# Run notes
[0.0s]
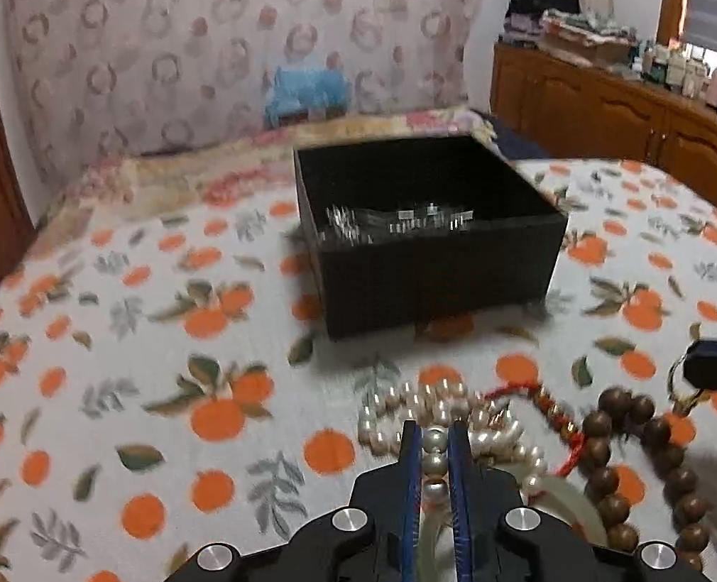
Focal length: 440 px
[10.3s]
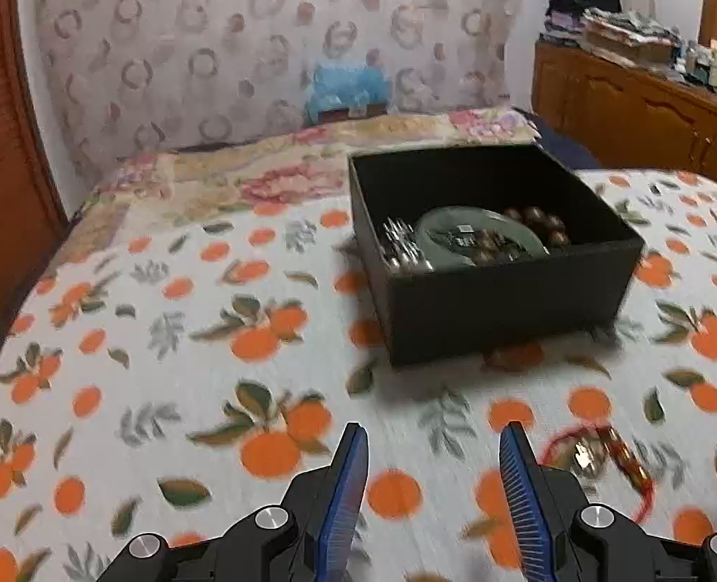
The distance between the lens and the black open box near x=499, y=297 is 18 centimeters.
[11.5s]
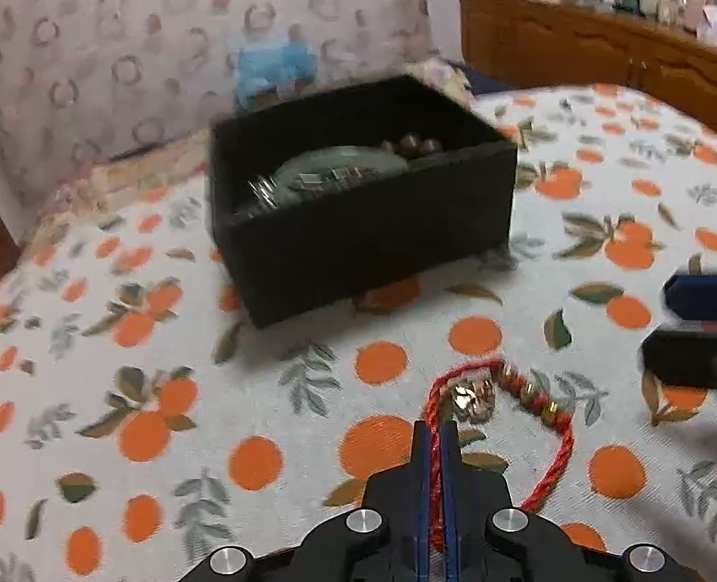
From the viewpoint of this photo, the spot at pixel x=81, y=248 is 28 centimeters away.
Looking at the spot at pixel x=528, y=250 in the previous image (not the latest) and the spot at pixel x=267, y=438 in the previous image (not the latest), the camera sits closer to the spot at pixel x=267, y=438 in the previous image (not the latest).
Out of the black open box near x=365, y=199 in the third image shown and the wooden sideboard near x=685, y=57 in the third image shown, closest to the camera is the black open box.
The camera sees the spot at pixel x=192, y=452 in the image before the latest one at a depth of 18 centimeters.
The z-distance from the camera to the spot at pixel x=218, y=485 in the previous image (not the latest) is 16 centimeters.
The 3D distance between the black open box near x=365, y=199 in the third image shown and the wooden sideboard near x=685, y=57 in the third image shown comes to 139 centimeters.
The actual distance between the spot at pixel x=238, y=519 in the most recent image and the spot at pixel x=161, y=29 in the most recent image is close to 204 centimeters.
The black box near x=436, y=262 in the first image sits 20 centimeters from the camera.
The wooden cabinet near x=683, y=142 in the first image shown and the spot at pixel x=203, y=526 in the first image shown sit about 156 centimeters from each other.
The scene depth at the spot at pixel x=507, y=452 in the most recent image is 13 centimeters.
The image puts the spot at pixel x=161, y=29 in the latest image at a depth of 153 centimeters.
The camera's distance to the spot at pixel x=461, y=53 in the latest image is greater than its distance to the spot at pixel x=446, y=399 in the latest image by 189 centimeters.
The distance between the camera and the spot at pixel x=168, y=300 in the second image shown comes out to 26 centimeters.
